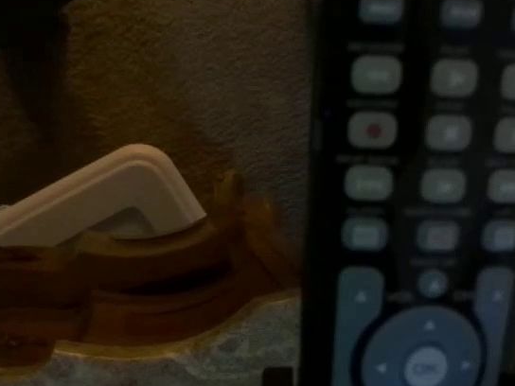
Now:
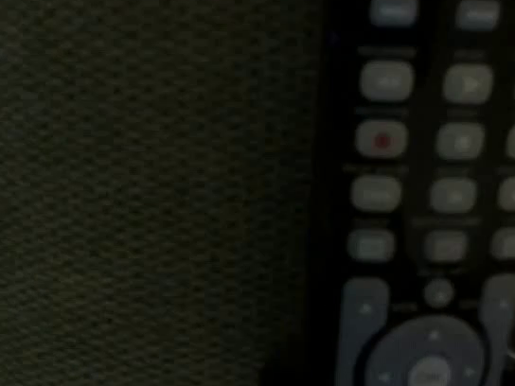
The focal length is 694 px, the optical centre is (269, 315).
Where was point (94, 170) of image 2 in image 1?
out of view
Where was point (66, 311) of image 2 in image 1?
out of view
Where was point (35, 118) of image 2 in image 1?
out of view
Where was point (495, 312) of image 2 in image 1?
moved
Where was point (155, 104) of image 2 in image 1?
out of view
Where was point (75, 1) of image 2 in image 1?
out of view
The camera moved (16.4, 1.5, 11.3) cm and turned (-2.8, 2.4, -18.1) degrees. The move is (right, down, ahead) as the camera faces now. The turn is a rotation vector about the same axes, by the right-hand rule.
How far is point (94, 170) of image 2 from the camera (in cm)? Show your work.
Same point in image 1: out of view, so can't triangulate
Depth by eye ≈ 15.9 cm
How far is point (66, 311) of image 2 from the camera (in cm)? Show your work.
Same point in image 1: out of view, so can't triangulate
Depth by eye ≈ 17.5 cm
